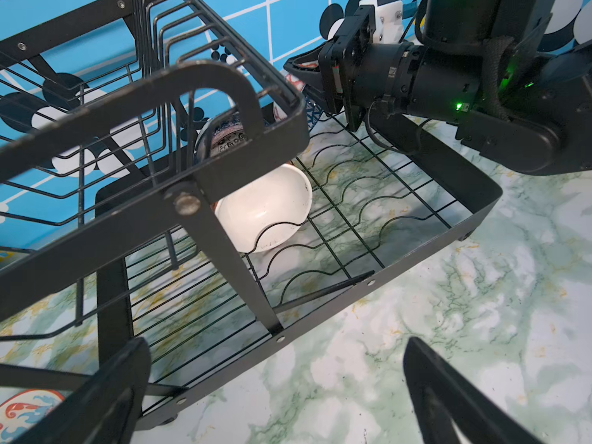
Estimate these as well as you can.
fingertips to the white bowl at (275, 200) along approach axis: 241mm
distance from fingertips to the dish rack at (218, 306): 236mm
the white bowl at (275, 200) side-to-side offset: 6mm right
